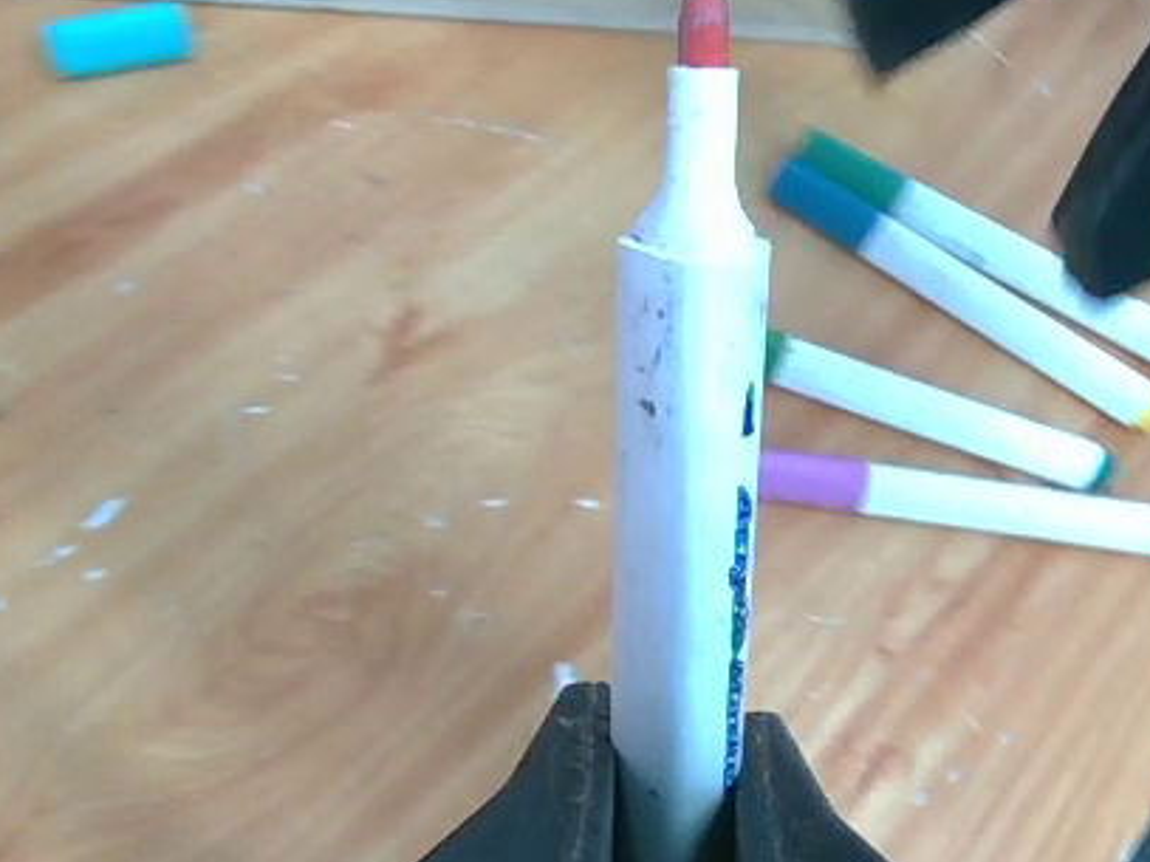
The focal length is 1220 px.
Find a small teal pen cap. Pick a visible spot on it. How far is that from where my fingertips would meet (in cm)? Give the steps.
Where the fingertips would meet: at (683, 733), depth ≈ 14.9 cm
Small teal pen cap: at (131, 38), depth ≈ 27.9 cm
Forward = object depth - fingertip depth = 27.9 - 14.9 = 13.0 cm
Right of the fingertips ≈ -12.8 cm
Down from the fingertips ≈ -14.4 cm
Distance = √(forward² + right² + down²) = √(13.0² + (-12.8)² + (-14.4)²) = 23.2 cm
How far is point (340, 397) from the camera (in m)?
0.268
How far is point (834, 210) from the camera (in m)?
0.319
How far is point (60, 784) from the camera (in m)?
0.223
